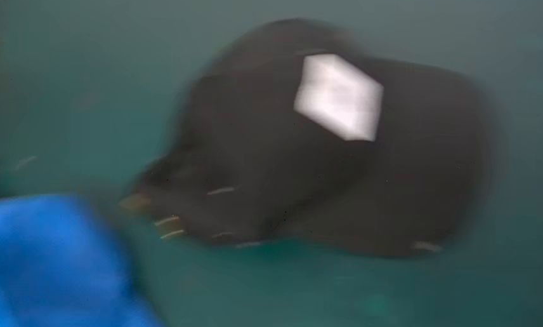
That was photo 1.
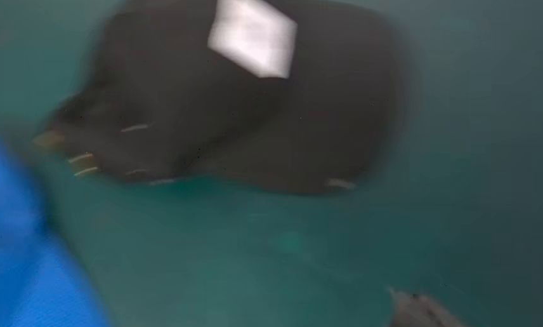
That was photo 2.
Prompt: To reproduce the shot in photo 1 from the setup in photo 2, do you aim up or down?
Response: Up.

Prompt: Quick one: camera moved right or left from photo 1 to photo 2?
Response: Right.

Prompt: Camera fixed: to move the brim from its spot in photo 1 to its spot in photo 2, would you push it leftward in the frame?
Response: Yes.

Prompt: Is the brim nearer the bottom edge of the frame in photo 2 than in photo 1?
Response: No.

